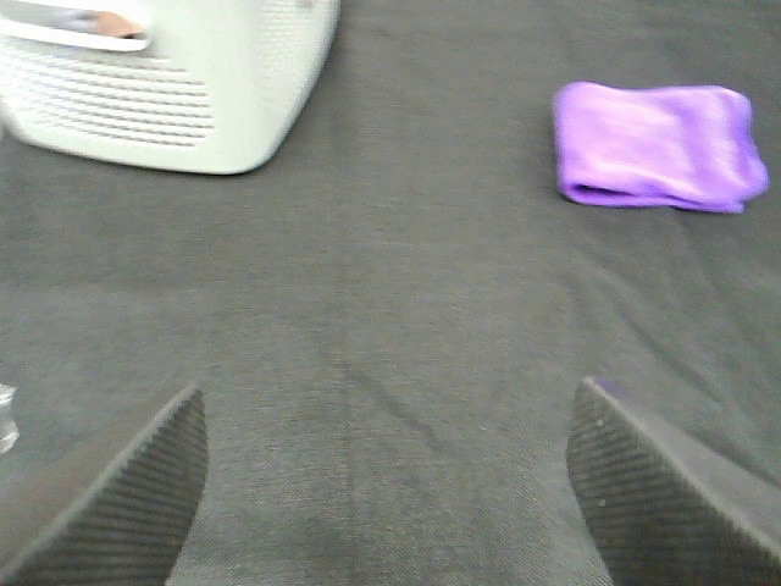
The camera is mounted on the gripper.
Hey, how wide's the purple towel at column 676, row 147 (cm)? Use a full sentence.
The purple towel at column 676, row 147 measures 17.4 centimetres across.
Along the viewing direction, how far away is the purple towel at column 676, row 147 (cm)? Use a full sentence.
Looking through the camera, the purple towel at column 676, row 147 is about 54.6 centimetres away.
